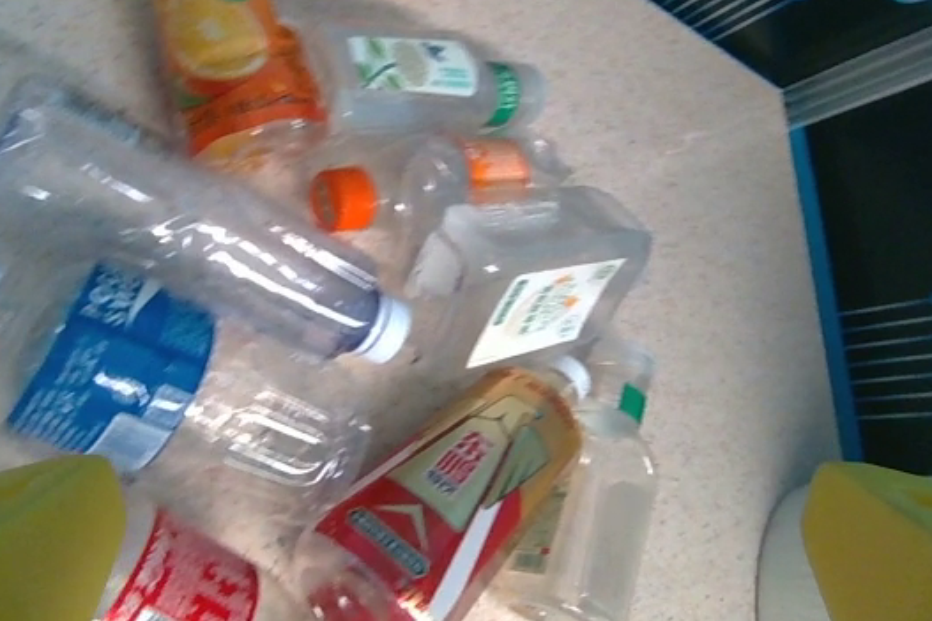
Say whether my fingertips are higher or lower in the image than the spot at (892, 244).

The fingertips are lower in the image.

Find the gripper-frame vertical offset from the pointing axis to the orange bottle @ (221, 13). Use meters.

The up/down offset of the orange bottle @ (221, 13) from the tool axis, in the gripper's own frame, is 0.028 m up.

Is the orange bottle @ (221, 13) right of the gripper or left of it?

With the gripper as reference, the orange bottle @ (221, 13) sits to the left.

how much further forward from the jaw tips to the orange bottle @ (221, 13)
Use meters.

For the fingertips to be even with the orange bottle @ (221, 13), the arm must advance 0.224 m.

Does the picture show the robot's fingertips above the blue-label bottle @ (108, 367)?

No.

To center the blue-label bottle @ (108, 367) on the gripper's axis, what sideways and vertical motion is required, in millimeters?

The in-plane displacement from the gripper axis to the blue-label bottle @ (108, 367) amounts to 111 mm left and 61 mm down.

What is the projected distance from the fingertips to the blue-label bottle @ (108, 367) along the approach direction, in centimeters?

The along-axis distance from the fingertips to the blue-label bottle @ (108, 367) works out to 10.5 cm.

